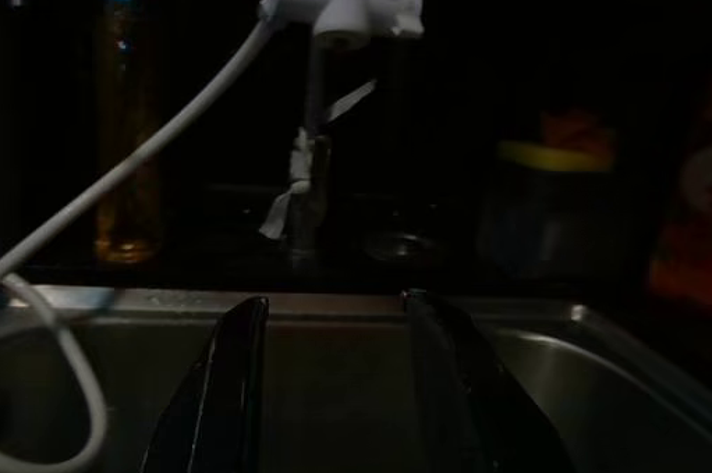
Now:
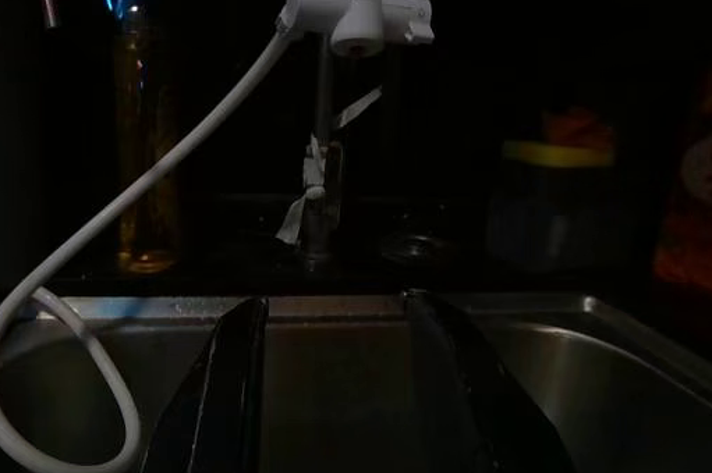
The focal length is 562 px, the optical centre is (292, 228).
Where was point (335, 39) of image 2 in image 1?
[317, 30]
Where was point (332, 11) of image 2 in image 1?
[315, 1]
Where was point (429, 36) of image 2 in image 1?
[418, 31]
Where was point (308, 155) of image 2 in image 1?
[296, 147]
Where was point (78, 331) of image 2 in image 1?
[49, 321]
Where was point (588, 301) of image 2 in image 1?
[577, 310]
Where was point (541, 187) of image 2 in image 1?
[535, 190]
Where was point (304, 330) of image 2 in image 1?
[283, 328]
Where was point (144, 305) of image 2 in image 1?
[120, 296]
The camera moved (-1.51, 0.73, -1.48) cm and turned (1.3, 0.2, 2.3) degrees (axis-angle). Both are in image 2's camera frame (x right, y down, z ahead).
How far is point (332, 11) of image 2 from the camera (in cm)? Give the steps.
Match in image 1: (315, 1)
Lens distortion: small
Without the rotation = (315, 1) rotated by (-1.3, -0.2, -2.3) degrees = (304, 15)
Shift in x = 304 - 332 = -28 px
Pixels from centre = 304 - 292 = 12 px
Depth = (focal length * move right - pixels from centre * move ahead) / shift = (562 * (-1.51) - 12 * (-1.48)) / (-28) = (-848.62 - (-17.76)) / (-28) = -830.86 / (-28) = 29.7 cm
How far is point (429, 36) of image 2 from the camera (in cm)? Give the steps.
Match in image 1: (418, 31)
Lens distortion: small
Without the rotation = (418, 31) rotated by (-1.3, -0.2, -2.3) degrees = (407, 41)
Shift in x = 407 - 429 = -22 px
Pixels from centre = 407 - 292 = 115 px
Depth = (focal length * move right - pixels from centre * move ahead) / shift = (562 * (-1.51) - 115 * (-1.48)) / (-22) = (-848.62 - (-170.2)) / (-22) = -678.42 / (-22) = 30.8 cm
